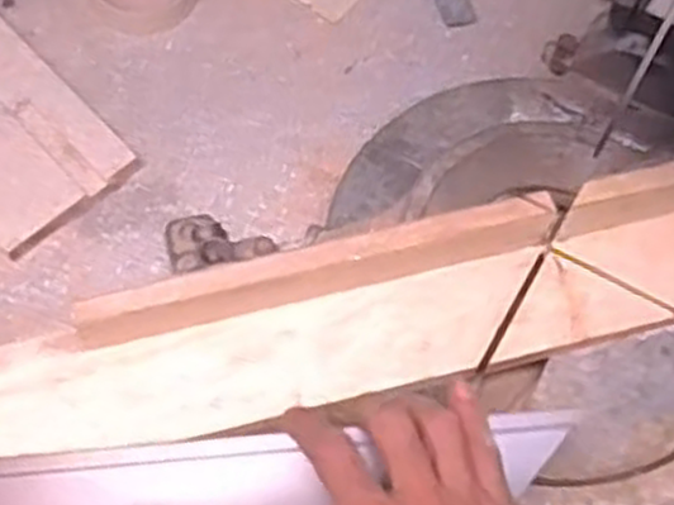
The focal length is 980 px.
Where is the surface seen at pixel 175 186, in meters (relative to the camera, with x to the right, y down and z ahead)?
(-0.120, -0.049, 0.722)

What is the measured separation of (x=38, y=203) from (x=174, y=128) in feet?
0.39

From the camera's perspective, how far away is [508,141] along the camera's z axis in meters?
0.64

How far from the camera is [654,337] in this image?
1.976 feet

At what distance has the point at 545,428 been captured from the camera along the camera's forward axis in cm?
50.8

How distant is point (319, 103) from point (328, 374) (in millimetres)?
270

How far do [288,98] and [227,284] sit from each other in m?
0.26

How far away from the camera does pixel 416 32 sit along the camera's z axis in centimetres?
79.1

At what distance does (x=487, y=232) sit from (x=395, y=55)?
0.845 ft

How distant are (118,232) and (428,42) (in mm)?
291

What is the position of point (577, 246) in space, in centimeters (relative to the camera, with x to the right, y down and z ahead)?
(14.6, -0.4, 60.0)

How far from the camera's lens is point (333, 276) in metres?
0.56

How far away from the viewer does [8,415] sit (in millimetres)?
559

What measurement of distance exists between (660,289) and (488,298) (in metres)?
0.10

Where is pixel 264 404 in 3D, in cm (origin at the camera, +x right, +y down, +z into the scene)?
(-4.2, 8.7, 56.2)

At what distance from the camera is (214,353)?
57.4cm

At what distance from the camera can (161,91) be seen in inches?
30.12

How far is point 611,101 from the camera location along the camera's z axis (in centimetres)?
66.8
